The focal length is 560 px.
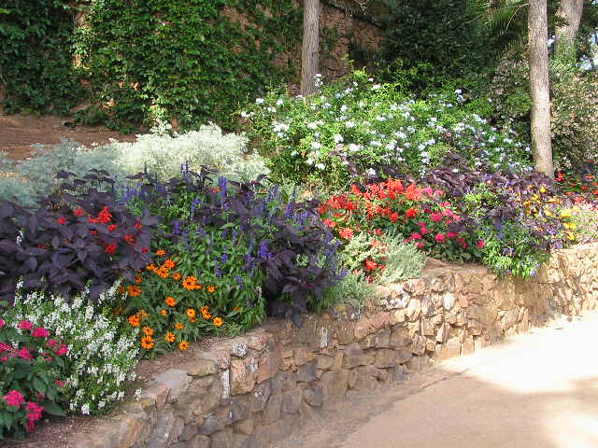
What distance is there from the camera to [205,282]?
3.11 m

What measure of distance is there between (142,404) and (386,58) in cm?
932

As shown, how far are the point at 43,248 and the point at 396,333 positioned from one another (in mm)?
2695

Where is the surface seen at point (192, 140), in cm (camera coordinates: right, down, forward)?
(-105, -82, 544)

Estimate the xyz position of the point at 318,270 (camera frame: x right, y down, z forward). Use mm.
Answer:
(118, 286, 3438)

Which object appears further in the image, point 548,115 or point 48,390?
point 548,115

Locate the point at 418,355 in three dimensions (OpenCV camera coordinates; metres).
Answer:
(0.98, 1.08, 4.56)

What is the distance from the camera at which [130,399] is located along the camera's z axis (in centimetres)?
248

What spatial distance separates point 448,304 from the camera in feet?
15.9

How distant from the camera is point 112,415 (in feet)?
7.78

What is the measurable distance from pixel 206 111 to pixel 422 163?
338 cm

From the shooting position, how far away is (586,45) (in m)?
15.6

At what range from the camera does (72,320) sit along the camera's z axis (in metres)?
2.51

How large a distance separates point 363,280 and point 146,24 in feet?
18.2

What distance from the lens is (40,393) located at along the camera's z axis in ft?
6.98

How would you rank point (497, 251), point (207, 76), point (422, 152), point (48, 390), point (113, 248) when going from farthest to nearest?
point (207, 76)
point (422, 152)
point (497, 251)
point (113, 248)
point (48, 390)

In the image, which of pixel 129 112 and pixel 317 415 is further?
pixel 129 112

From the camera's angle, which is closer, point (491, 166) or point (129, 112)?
point (491, 166)

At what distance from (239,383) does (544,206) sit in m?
4.73

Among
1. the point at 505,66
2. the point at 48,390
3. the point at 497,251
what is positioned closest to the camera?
the point at 48,390

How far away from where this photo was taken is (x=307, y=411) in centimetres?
356

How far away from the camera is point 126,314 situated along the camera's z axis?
2.99 meters

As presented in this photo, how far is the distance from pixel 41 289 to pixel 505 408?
3.05 meters
